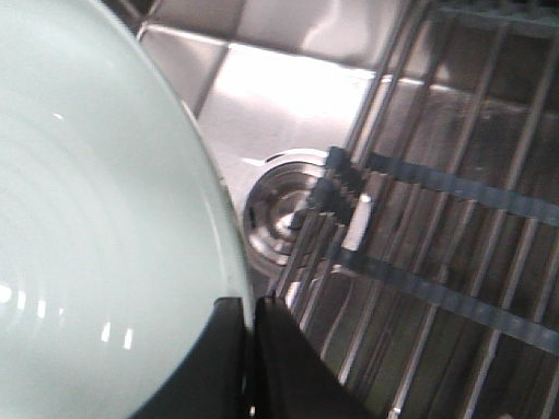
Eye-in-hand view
[request] Farther one, the point at (x=171, y=126) or the point at (x=319, y=407)?
[reply] the point at (x=171, y=126)
[request] Is the distance from the camera to the point at (x=224, y=342) smaller than the distance from the camera to the point at (x=142, y=136)? True or false?
[reply] true
[request] Tell me how far into the scene the point at (x=207, y=399) sits, measured from the camera.
[reply] 76 mm
[request] Find the depth of the point at (x=21, y=328).
[reply] 164 mm
[request] From the camera, how far is the point at (x=231, y=276)?
[reply] 135 mm
[request] What distance separates the point at (x=21, y=328) from the point at (x=142, y=136)?
[reply] 74 mm
